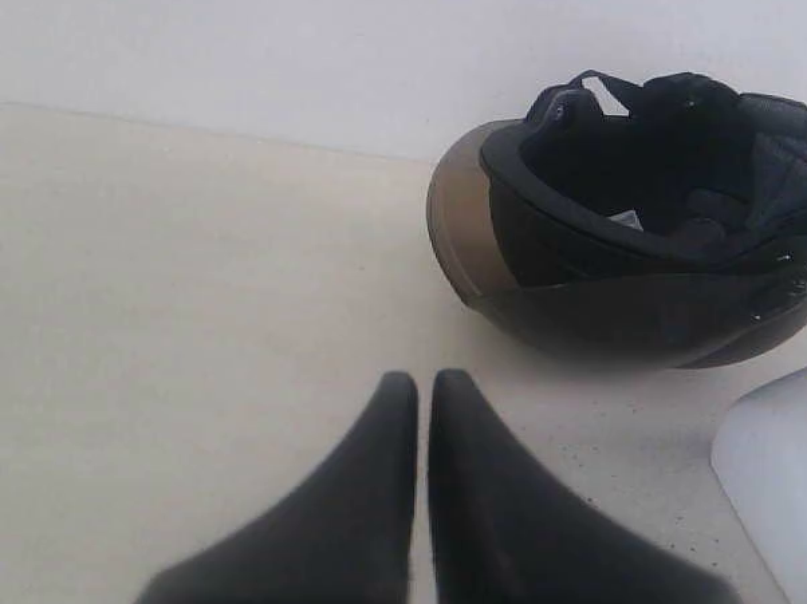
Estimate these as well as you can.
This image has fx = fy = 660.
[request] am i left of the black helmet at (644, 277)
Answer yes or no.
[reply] yes
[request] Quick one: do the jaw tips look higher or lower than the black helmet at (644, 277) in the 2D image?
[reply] lower
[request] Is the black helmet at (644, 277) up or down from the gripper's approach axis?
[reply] down
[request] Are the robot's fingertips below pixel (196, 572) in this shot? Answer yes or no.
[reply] no
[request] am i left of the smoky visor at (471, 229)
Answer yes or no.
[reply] yes
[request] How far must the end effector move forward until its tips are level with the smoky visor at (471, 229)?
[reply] 24.9 centimeters
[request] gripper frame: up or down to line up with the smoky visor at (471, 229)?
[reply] down
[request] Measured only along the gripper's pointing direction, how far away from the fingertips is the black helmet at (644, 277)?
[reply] 18.4 centimeters
